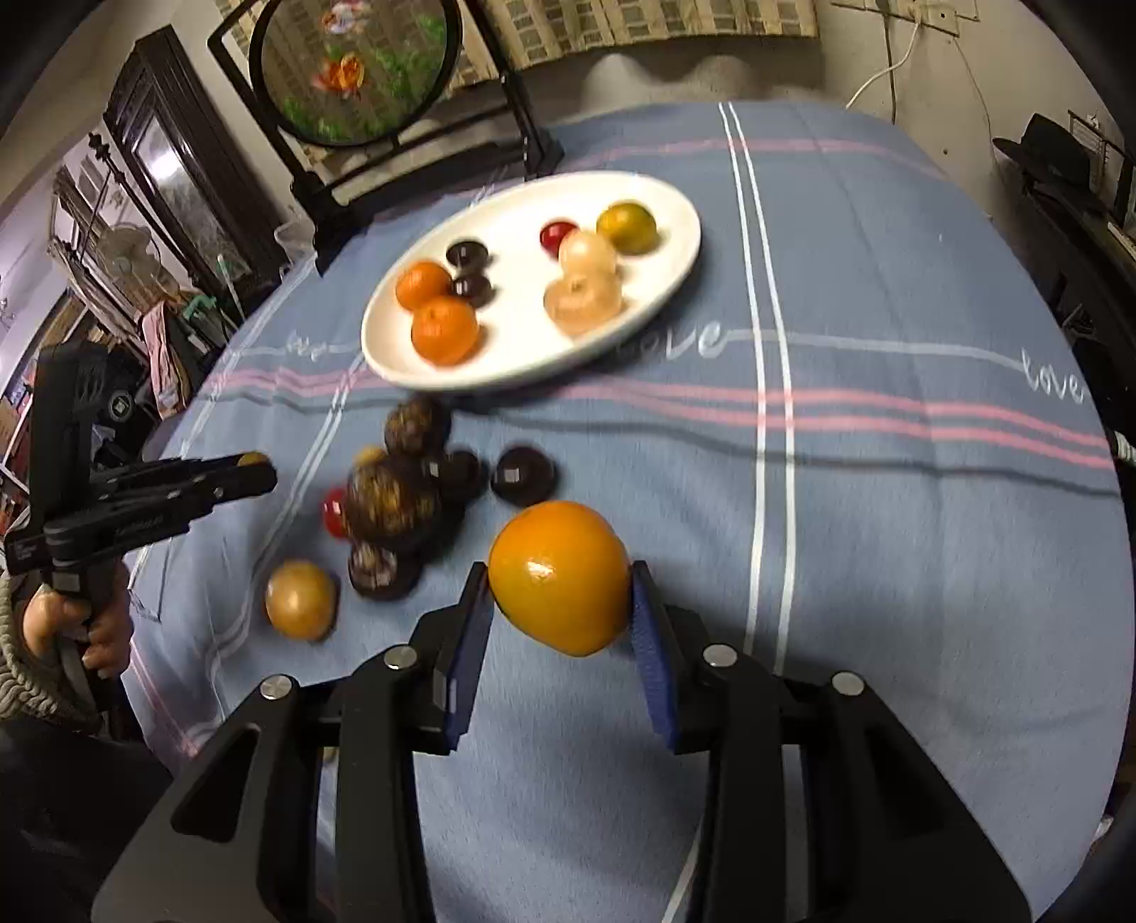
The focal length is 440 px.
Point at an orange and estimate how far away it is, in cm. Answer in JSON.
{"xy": [561, 586], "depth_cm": 10.3}
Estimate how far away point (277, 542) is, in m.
0.26
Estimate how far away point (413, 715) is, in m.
0.07
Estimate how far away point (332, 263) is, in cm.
51.6
